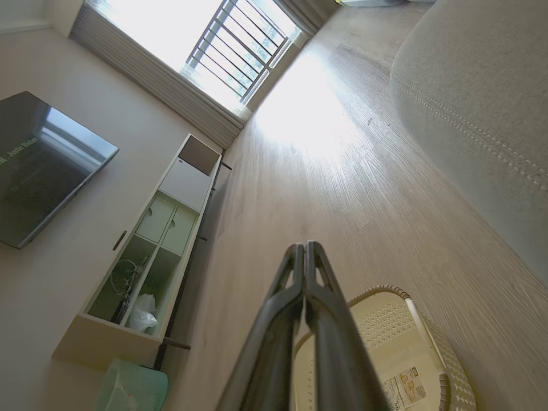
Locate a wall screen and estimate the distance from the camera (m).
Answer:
(11, 165), 1.715 m

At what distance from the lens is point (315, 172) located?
49.04 inches

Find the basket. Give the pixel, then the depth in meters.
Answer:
[440,365], 0.316 meters

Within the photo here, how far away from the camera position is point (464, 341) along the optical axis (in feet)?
1.430

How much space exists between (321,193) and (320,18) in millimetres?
2602

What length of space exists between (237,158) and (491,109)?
2.750 m

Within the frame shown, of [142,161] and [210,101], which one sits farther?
[210,101]

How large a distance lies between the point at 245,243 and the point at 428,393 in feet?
3.758

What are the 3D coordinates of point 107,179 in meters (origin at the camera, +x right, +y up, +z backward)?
(-1.212, 0.190, -2.189)

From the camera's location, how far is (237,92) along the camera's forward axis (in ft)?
11.529

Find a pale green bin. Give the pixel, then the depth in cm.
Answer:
(129, 390), 121.9 cm

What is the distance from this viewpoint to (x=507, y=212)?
21.4 centimetres

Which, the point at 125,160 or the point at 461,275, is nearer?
the point at 461,275

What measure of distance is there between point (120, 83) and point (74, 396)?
291.4cm

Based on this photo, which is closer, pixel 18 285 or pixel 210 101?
pixel 18 285

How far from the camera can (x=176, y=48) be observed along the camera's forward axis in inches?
128.75

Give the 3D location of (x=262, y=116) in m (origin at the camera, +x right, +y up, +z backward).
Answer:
(-0.108, 0.919, -2.962)

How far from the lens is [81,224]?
182.7 cm

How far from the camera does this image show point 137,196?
7.374 ft

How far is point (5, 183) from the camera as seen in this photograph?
5.321 ft
